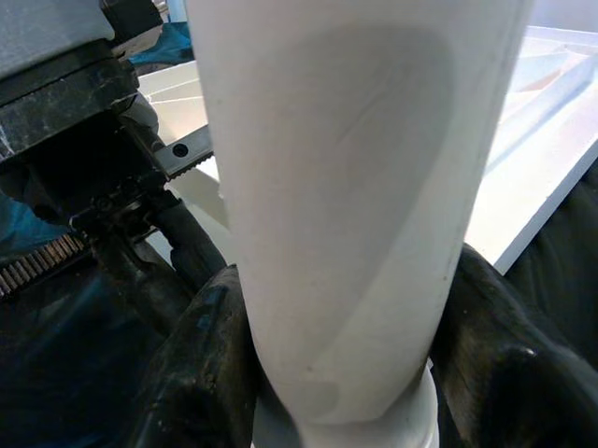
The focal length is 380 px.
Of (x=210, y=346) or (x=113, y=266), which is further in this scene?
(x=113, y=266)

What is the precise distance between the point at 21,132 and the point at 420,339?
79mm

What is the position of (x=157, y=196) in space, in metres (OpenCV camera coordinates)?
(-0.047, -0.008, 0.122)

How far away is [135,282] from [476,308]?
0.10 metres

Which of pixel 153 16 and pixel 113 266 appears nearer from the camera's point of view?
pixel 153 16

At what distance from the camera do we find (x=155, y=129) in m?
0.13

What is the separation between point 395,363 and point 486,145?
37 mm

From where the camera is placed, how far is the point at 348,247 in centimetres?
5.2

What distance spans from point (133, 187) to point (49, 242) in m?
0.05

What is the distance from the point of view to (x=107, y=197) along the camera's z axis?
10.6cm

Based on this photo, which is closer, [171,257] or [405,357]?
[405,357]

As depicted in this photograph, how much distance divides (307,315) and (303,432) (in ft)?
0.09

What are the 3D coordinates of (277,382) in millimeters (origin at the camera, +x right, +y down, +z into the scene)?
(-4, 28, 66)

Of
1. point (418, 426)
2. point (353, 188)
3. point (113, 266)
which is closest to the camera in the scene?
point (353, 188)

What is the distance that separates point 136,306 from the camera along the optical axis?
11.7cm

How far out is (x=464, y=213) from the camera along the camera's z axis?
0.179 feet

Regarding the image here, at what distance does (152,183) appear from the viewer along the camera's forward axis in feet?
0.37

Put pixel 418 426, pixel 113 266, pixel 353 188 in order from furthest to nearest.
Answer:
pixel 113 266 > pixel 418 426 > pixel 353 188

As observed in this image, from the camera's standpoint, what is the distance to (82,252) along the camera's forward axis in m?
0.13

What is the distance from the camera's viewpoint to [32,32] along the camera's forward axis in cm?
6.7

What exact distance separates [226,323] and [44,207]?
8.2cm

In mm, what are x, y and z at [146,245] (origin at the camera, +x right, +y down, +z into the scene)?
(-54, 9, 131)

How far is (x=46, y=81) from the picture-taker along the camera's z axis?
6.9 cm
